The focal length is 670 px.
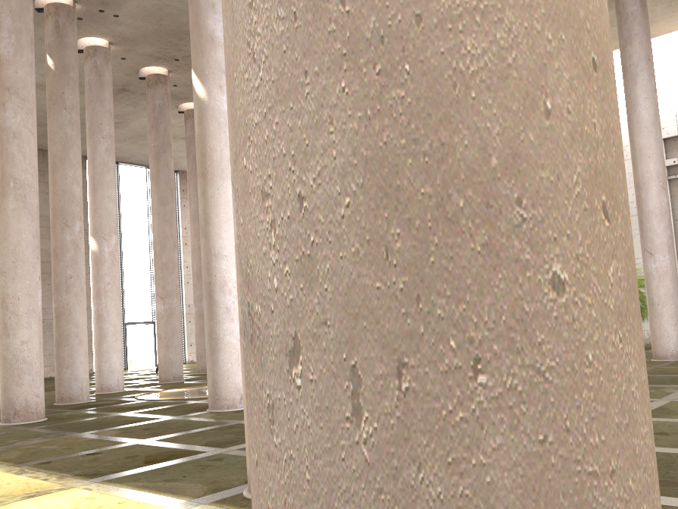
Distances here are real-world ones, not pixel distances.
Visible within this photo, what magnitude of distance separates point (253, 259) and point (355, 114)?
13.1 inches

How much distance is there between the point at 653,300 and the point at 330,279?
18.2m

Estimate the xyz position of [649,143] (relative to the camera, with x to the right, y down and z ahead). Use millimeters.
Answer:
(8112, -2888, 17530)

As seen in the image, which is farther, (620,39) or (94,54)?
(94,54)

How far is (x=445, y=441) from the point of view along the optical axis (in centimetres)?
100

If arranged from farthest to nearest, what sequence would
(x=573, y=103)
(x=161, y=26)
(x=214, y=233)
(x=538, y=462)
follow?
(x=161, y=26) → (x=214, y=233) → (x=573, y=103) → (x=538, y=462)

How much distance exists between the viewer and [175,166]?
3607 centimetres

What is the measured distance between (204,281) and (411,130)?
12438mm

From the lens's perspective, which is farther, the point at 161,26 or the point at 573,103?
the point at 161,26

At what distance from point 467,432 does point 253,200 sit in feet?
1.80

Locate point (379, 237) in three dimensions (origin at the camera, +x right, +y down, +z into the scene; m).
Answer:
(0.06, -0.03, 1.05)

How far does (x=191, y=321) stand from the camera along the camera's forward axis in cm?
3630

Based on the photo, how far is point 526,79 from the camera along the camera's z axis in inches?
42.2

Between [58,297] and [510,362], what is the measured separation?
17420mm

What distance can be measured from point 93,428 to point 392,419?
11.8 meters

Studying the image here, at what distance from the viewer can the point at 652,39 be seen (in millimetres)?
24750

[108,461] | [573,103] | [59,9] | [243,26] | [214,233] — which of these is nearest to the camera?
[573,103]

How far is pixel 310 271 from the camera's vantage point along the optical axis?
1.10m

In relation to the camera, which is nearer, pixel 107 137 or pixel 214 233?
pixel 214 233

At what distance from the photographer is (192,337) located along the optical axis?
1426 inches

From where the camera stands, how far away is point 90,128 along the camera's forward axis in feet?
65.7

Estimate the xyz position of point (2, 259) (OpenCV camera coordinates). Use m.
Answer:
(-6.65, 0.09, 13.35)

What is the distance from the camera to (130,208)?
34442 millimetres
